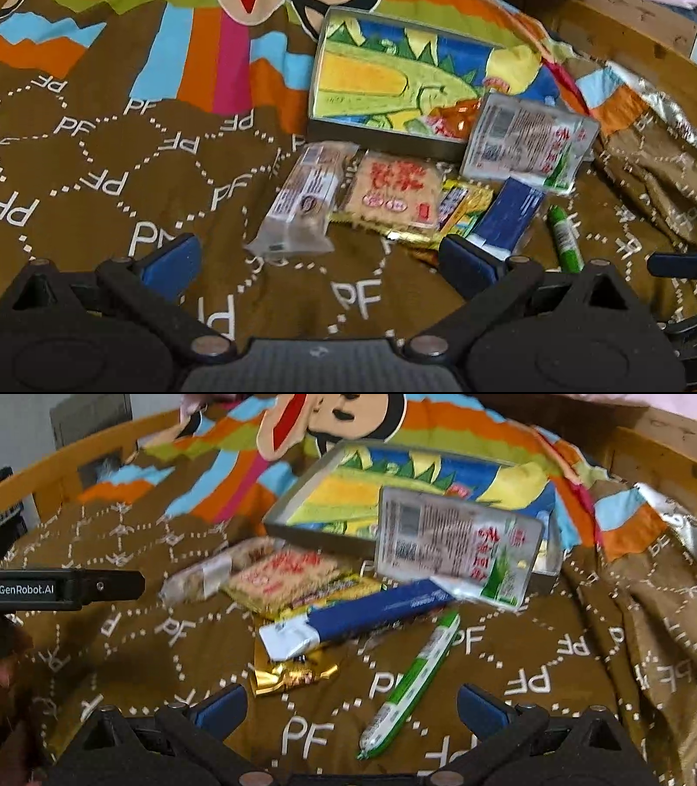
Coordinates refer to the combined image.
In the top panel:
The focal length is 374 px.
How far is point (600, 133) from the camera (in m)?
0.43
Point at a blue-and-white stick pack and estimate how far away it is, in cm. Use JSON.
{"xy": [506, 215], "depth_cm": 28.9}
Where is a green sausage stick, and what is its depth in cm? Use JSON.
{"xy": [563, 238], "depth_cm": 27.1}
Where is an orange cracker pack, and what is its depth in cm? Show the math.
Pixel: (391, 195)
Edge pixels: (352, 186), (440, 201)
Size in pixels = sqrt((440 - 352)**2 + (201 - 186)**2) = 89 px
Real size ~ 7.4 cm
Depth = focal length * real size / size in pixels = 374 * 7.4 / 89 = 31.1 cm
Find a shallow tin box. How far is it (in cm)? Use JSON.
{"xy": [405, 77], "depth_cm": 48.5}
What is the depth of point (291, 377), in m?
0.05
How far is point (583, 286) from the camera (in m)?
0.07
